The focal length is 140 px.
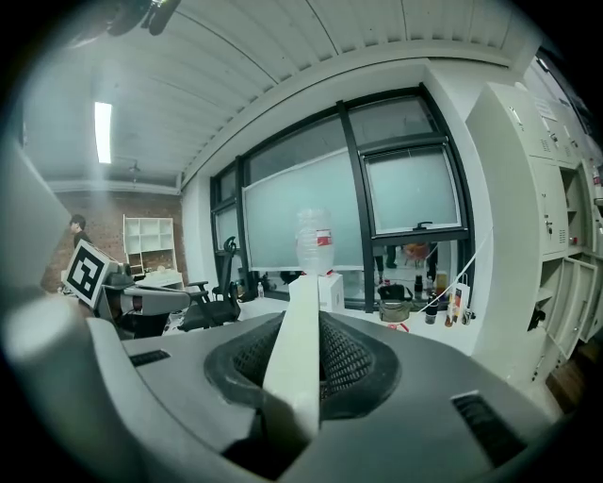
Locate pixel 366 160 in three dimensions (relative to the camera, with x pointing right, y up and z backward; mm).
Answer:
(585, 770, -1189)

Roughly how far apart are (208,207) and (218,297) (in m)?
1.716

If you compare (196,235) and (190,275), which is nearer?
(196,235)

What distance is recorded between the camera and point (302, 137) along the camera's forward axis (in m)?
1.551

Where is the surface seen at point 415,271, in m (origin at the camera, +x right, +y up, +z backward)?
(1.098, -0.294, -1.179)

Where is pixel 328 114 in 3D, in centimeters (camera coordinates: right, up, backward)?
(27.6, 148.3, -132.5)

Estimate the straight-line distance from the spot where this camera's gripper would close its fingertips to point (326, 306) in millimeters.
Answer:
797

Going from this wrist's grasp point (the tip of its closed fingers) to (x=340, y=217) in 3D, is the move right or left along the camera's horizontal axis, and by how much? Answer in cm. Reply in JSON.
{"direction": "right", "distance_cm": 36.7}

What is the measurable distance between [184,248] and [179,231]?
1.359 feet

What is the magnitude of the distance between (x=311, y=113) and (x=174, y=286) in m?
3.749

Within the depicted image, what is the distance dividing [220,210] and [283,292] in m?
1.856

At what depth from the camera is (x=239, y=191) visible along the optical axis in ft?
6.658

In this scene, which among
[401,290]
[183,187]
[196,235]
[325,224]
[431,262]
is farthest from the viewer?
[183,187]

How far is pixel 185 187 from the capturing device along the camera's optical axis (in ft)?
8.713

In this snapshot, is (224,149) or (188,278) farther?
(188,278)

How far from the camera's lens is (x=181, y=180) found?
249.8cm

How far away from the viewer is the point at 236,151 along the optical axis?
1.908m

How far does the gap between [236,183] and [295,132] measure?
1.158 metres

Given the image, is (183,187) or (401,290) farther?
(183,187)

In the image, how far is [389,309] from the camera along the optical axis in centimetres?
98.7

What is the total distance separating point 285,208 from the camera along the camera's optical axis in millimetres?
1707

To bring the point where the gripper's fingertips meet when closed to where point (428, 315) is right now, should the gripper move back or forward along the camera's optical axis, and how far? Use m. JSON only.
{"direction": "forward", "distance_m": 0.721}

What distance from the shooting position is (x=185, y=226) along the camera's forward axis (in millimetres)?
2670

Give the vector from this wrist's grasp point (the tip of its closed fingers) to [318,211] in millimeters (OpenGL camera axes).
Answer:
(95, 236, -757)

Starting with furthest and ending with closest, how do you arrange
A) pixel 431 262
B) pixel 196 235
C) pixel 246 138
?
1. pixel 196 235
2. pixel 246 138
3. pixel 431 262

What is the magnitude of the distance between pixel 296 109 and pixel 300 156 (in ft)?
1.846

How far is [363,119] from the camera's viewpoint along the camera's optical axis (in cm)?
117.9
